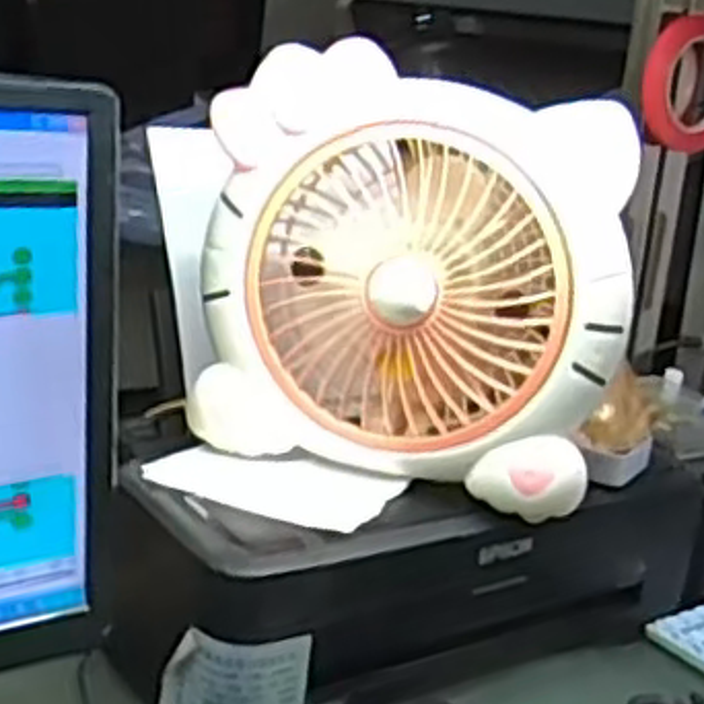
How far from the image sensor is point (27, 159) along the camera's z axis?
0.592 meters

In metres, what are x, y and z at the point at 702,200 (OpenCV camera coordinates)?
(0.608, -0.262, 2.008)

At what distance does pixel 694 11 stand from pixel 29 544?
0.692m

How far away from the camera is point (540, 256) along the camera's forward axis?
68.8cm

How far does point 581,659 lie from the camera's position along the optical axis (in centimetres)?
84.1

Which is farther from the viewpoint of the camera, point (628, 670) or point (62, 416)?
point (628, 670)

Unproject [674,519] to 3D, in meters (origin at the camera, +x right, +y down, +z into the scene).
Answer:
(0.232, 0.121, 0.847)

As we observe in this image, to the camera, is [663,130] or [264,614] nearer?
[264,614]

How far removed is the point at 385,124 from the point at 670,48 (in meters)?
0.381

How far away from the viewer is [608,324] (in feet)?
2.268

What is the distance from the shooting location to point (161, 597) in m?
0.705

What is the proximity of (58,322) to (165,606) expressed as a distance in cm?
18.7

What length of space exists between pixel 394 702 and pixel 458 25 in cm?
210.6

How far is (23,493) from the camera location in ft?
2.046

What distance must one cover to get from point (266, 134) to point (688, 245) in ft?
4.714

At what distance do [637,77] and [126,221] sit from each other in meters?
0.439

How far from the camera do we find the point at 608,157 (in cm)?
68.9

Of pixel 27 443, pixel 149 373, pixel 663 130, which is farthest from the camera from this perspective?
pixel 663 130

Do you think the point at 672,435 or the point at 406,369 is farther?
the point at 672,435

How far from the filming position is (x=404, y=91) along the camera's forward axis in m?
0.705

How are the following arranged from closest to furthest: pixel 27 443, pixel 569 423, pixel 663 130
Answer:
pixel 27 443
pixel 569 423
pixel 663 130

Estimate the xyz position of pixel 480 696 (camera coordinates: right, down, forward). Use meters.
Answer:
(0.090, 0.237, 0.828)

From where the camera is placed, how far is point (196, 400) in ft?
2.507
